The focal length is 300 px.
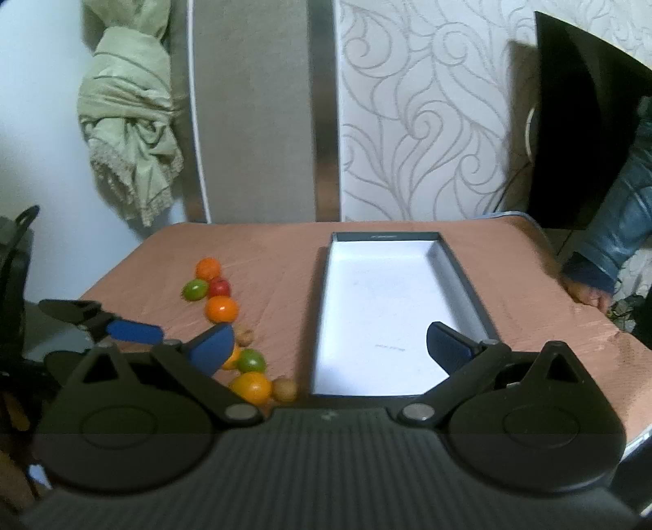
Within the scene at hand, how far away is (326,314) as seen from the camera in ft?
1.106

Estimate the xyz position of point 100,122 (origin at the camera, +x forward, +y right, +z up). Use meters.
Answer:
(0.453, -0.487, 0.275)

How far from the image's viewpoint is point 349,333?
327 mm

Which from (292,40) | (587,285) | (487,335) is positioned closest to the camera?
(487,335)

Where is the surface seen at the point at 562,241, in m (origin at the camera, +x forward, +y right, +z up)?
(0.707, 0.683, 0.033)

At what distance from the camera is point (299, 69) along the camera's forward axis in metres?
0.550

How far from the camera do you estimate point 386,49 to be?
55.9cm

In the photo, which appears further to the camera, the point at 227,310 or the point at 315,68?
the point at 315,68

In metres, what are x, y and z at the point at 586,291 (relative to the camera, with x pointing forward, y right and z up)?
(0.325, 0.374, -0.057)

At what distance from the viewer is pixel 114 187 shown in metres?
0.538

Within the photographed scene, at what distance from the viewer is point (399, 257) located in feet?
1.564

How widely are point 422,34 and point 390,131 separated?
253 mm

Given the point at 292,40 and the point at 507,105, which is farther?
the point at 507,105

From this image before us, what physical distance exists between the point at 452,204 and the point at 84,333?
757 millimetres

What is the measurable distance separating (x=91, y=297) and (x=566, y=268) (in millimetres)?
782

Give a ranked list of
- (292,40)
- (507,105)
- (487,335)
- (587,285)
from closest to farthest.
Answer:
1. (487,335)
2. (587,285)
3. (292,40)
4. (507,105)

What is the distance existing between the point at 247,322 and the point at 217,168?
45.7 centimetres

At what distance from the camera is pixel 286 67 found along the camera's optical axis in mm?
551

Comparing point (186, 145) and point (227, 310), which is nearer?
point (227, 310)

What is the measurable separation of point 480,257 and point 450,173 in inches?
11.30

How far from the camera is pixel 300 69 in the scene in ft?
1.805

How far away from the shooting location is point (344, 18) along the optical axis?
1.728 feet

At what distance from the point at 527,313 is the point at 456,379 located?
0.353 metres
